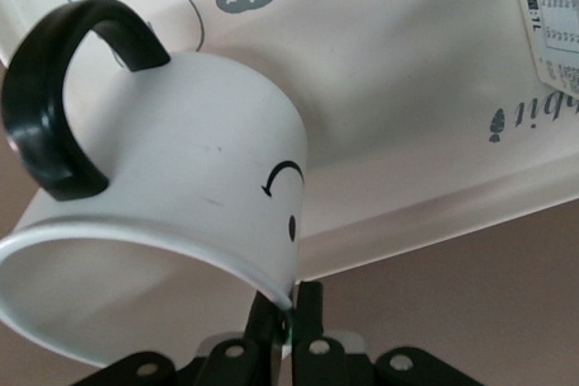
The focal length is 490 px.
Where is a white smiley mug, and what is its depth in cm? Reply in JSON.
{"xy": [153, 232], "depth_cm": 11.7}
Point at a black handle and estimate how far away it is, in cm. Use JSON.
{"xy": [33, 116], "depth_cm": 10.8}
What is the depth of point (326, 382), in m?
0.101
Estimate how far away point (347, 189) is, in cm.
24.4
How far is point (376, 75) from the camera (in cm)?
22.4
